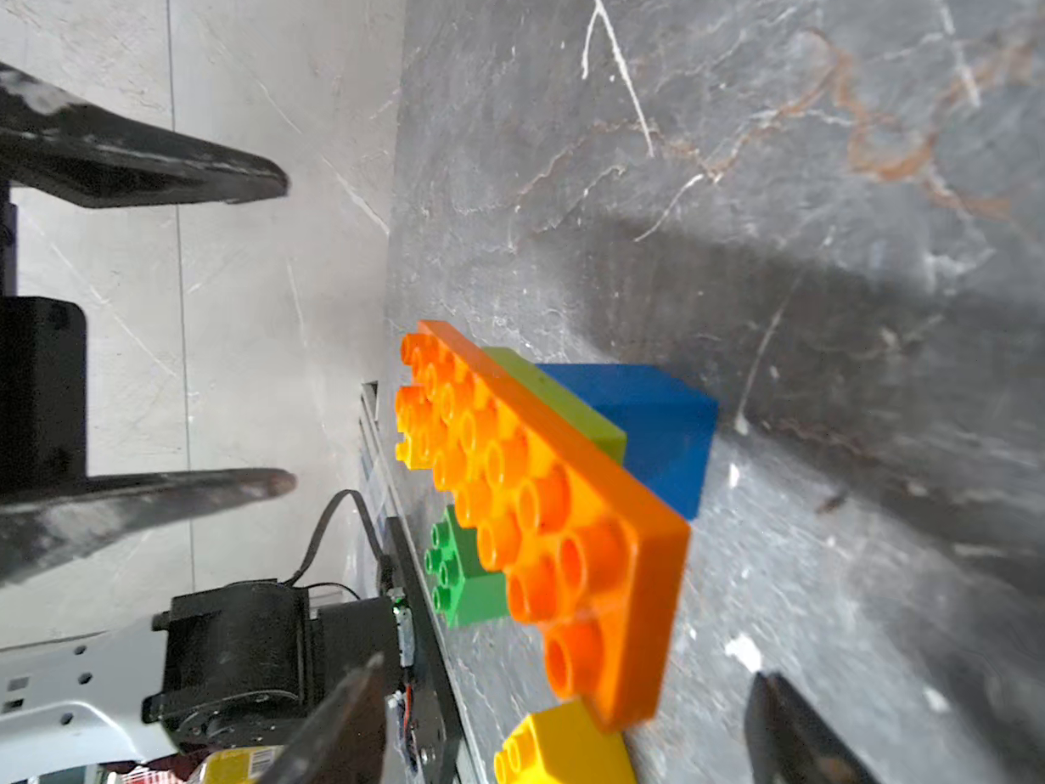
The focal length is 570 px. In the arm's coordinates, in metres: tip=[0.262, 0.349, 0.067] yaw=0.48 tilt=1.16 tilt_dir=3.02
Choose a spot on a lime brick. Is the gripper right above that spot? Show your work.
Lime brick: at (562, 400)
Where the gripper would land: (813, 641)
Error right in the image ≈ -0.028 m
Error up in the image ≈ 0.047 m
Image right, in the arm's axes = (cos(yaw), sin(yaw)) = (cos(0.48), sin(0.48)) = (0.887, 0.462)
Image up, in the arm's axes = (-sin(yaw), cos(yaw)) = (-0.462, 0.887)
Move = error right × image right + error up × image up = -0.028 × (0.887, 0.462) + 0.047 × (-0.462, 0.887) = (-0.047, 0.029) m
Goal = tip + move = (0.262, 0.349) + (-0.047, 0.029) = (0.215, 0.378) m
Distance to move = √((-0.047)² + 0.029²) = 0.055 m
Lined up (within 0.02 m)? 0.055 ≥ 0.02, so no
